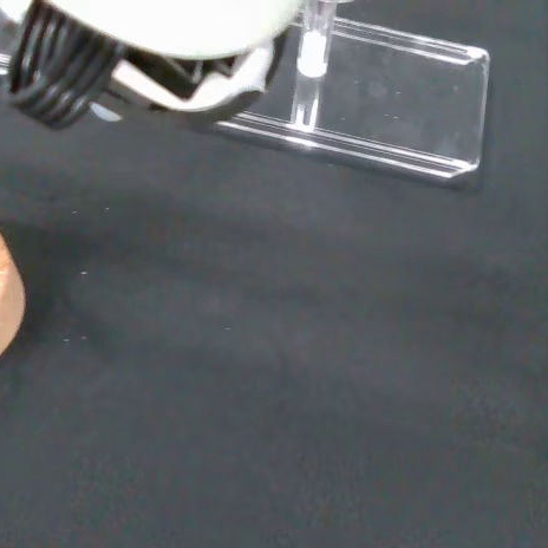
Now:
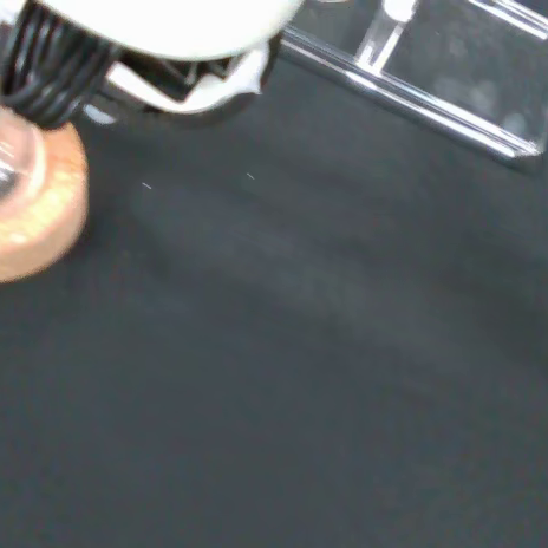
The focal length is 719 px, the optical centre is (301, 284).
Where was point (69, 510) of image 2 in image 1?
out of view
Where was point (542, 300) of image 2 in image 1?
[506, 309]
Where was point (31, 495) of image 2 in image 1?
out of view
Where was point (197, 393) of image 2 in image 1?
[153, 465]
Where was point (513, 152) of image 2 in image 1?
[449, 173]
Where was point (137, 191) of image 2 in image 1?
[75, 280]
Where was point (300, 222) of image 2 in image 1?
[241, 279]
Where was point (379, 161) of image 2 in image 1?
[314, 207]
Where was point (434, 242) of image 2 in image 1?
[381, 273]
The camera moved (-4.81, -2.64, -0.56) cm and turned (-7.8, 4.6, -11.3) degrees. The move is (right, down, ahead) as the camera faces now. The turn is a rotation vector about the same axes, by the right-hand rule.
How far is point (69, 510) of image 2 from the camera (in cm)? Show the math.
In image 1: out of view, so can't triangulate
Depth ≈ 26.4 cm
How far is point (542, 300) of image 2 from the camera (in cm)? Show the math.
In image 1: (506, 309)
Lens distortion: small
Without the rotation = (506, 309) rotated by (7.8, -4.6, 11.3) degrees = (446, 245)
Shift in x = 446 - 542 = -96 px
Pixels from centre = 446 - 301 = 145 px
Depth = (focal length * move right - pixels from centre * move ahead) / shift = (719 * (-4.81) - 145 * (-0.56)) / (-96) = (-3458.39 - (-81.2)) / (-96) = -3377.19 / (-96) = 35.2 cm
